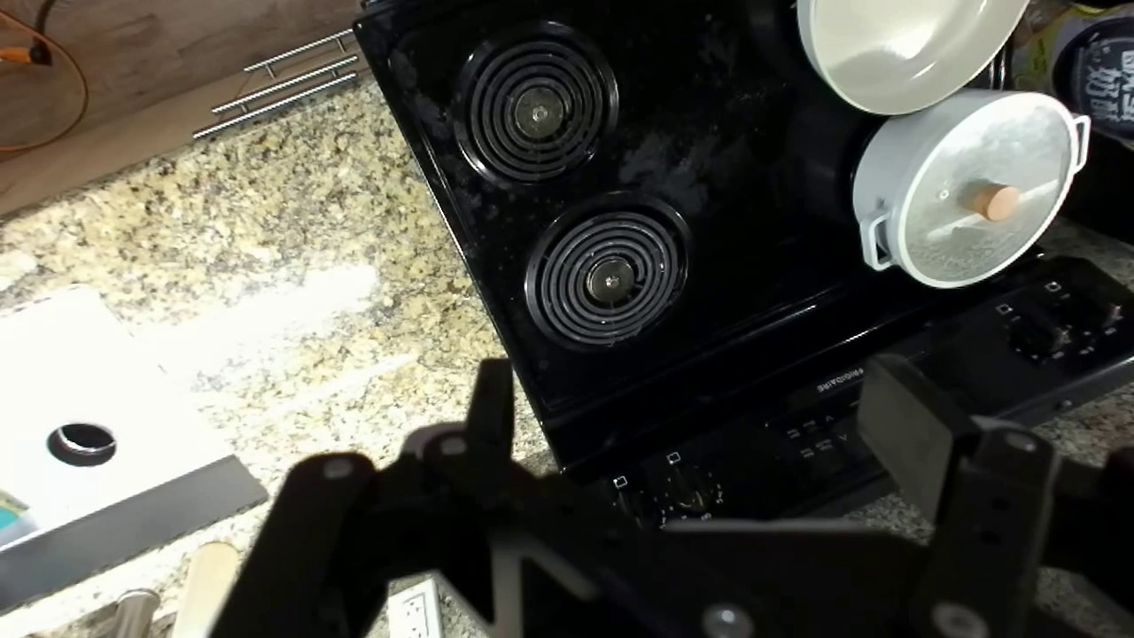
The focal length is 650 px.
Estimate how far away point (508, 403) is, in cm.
13.3
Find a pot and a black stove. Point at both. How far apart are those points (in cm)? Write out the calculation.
Pot: at (970, 165), depth ≈ 78.7 cm
Black stove: at (612, 125), depth ≈ 74.6 cm
Offset across the image ≈ 43.7 cm
Depth offset = 78.7 - 74.6 = 4.1 cm
Total distance = √(offset across the image² + depth offset²) = √(43.7² + 4.1²) = 43.9 cm
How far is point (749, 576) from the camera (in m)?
0.087
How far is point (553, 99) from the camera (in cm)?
71.1
